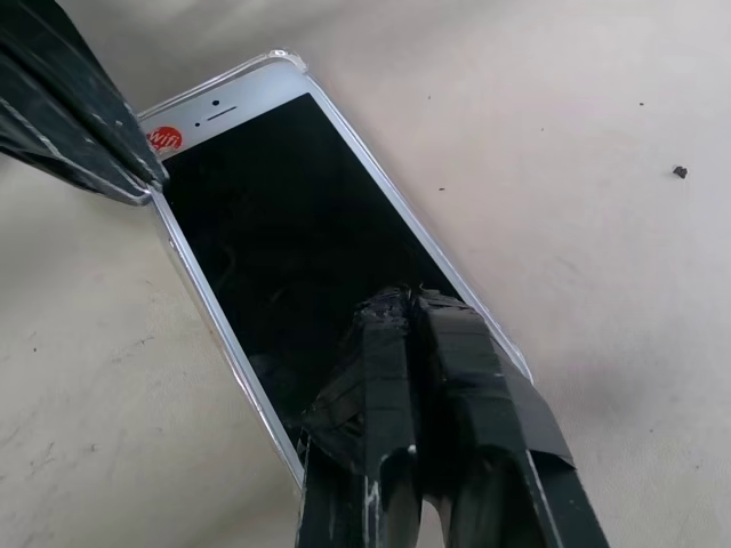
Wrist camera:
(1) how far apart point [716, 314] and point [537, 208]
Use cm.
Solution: 5.0 centimetres
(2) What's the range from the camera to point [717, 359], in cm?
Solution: 10.7 centimetres
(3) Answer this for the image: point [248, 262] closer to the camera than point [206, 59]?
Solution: yes
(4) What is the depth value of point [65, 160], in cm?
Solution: 9.0 centimetres
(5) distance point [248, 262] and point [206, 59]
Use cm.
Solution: 7.0 centimetres
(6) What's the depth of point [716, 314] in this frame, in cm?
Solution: 11.1 centimetres
